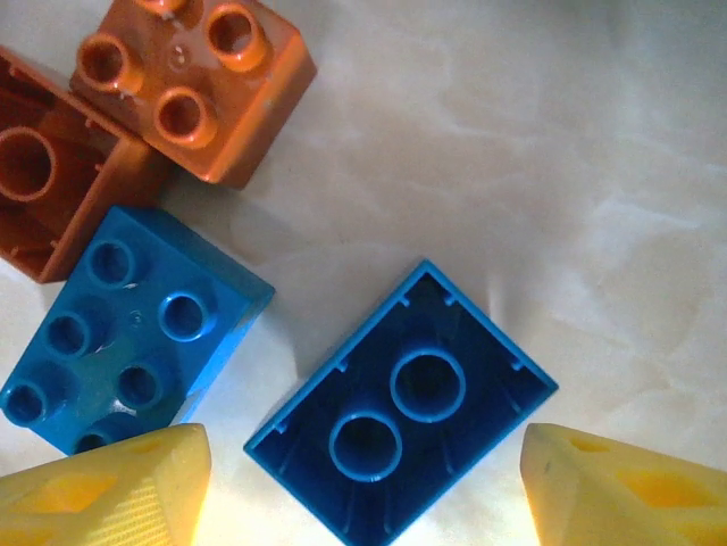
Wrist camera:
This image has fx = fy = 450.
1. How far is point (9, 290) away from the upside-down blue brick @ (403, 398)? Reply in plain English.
The 3D distance between point (9, 290) and the upside-down blue brick @ (403, 398) comes to 9.8 centimetres.
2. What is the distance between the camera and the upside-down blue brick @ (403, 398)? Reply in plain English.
Measured from the camera, the upside-down blue brick @ (403, 398) is 8.0 centimetres away.
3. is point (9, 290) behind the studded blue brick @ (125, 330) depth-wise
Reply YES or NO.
YES
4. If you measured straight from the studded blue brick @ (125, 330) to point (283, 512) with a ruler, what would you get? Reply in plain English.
The segment joining the studded blue brick @ (125, 330) and point (283, 512) has a length of 5.8 centimetres.
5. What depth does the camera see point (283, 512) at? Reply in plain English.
From the lens, point (283, 512) is about 10.7 centimetres away.
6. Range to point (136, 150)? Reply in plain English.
Measured from the camera, point (136, 150) is 7.9 centimetres away.
